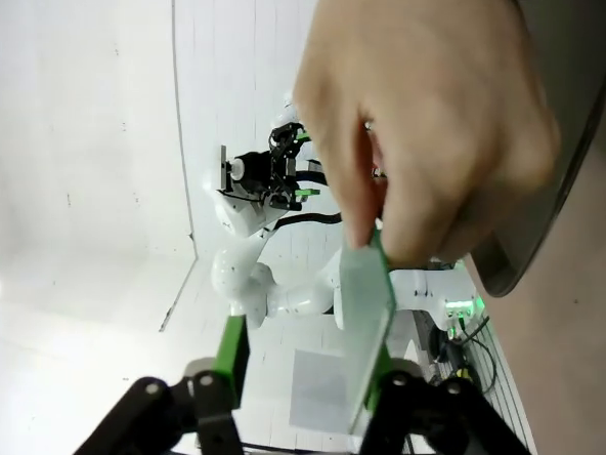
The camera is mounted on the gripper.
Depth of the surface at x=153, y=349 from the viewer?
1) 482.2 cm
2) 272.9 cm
2
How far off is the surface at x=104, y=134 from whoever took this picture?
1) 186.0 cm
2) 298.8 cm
2
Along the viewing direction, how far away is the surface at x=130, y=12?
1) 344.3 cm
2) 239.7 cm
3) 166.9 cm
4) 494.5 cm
2
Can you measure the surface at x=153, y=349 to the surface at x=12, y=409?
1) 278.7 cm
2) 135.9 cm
2
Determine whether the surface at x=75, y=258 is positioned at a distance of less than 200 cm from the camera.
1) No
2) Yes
1
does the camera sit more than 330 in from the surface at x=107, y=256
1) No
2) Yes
1
